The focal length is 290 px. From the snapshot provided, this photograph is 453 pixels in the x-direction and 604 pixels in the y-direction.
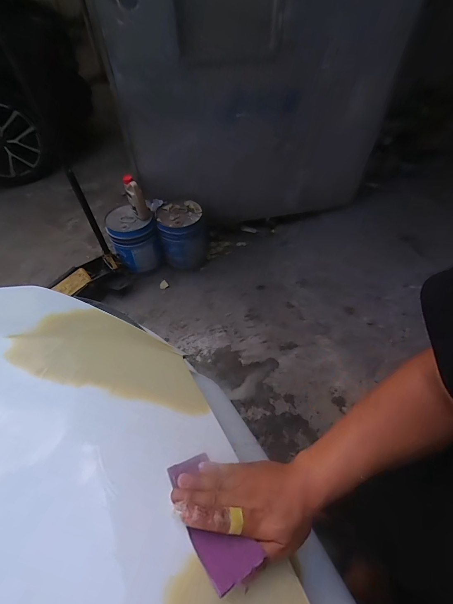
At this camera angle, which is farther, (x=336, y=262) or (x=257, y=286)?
(x=336, y=262)

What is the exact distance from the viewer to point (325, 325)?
1.577m

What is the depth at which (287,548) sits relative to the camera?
30.7cm

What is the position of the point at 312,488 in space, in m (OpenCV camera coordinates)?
(0.101, 0.218, 0.333)

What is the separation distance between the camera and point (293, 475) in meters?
0.345

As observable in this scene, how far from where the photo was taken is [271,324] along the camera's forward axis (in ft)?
5.406

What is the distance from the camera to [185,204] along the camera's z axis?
1670 mm

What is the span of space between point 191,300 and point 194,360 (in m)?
0.417

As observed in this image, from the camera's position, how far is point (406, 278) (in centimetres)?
172.0

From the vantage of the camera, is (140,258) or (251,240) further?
(251,240)

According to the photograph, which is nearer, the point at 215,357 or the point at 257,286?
the point at 215,357

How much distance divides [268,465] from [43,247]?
8.033ft

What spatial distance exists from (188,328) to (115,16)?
1.363 metres

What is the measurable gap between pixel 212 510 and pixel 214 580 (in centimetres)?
5.7

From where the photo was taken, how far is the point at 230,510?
327mm

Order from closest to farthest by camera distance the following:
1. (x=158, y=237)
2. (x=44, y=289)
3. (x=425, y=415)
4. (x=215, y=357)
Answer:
(x=425, y=415) → (x=44, y=289) → (x=215, y=357) → (x=158, y=237)

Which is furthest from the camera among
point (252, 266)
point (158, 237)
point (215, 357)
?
point (252, 266)

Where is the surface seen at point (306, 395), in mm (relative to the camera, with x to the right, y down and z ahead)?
(377, 445, 1352)

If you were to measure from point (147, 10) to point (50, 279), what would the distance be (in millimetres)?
1658

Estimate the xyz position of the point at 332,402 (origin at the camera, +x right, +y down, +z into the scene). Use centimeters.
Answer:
(49.4, 46.9, 133.6)

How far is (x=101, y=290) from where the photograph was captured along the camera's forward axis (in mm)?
1667

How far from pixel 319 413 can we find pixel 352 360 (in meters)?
0.350

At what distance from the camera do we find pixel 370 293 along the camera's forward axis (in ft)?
5.484
